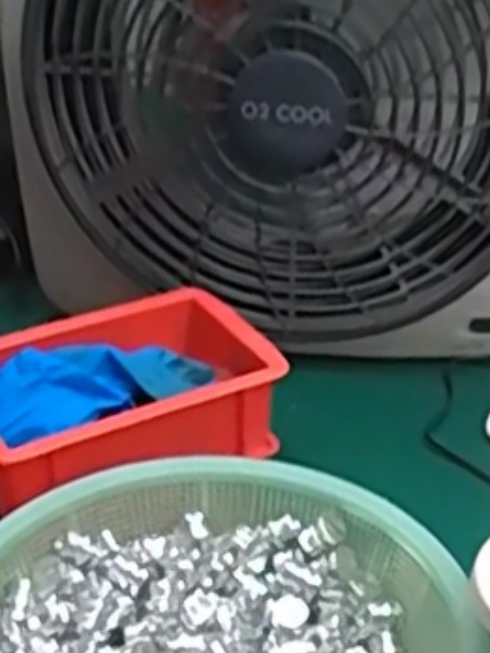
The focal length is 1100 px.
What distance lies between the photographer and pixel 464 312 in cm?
60.3

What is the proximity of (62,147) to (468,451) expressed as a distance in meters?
0.27

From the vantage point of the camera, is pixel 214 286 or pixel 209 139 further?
pixel 214 286

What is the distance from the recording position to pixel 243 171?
56.4 cm

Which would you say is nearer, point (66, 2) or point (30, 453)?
point (30, 453)

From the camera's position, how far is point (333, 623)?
413 millimetres

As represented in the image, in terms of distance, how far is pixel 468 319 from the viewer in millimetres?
609

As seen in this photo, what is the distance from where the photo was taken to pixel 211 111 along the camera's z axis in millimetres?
552

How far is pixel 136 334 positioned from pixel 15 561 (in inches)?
7.23

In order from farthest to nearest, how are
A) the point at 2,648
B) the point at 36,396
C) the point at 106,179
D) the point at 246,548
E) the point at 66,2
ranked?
the point at 106,179 > the point at 66,2 > the point at 36,396 > the point at 246,548 > the point at 2,648

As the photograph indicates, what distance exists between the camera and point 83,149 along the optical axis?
600 mm

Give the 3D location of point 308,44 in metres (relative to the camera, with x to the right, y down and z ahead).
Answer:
(0.031, -0.134, 0.533)

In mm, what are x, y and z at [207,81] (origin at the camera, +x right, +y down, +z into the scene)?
(-18, -120, 551)

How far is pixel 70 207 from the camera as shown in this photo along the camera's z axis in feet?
2.01

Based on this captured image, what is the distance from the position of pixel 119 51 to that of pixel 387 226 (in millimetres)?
167

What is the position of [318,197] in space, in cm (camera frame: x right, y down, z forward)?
(3.9, -6.8, 58.4)

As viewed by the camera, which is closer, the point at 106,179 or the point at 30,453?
the point at 30,453

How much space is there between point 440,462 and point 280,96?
0.655ft

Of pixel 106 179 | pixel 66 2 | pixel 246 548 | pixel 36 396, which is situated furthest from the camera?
pixel 106 179

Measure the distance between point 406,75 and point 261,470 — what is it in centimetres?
22.1

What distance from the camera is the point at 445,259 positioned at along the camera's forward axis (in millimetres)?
611

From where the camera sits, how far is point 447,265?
614 mm

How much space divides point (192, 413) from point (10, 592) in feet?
0.45
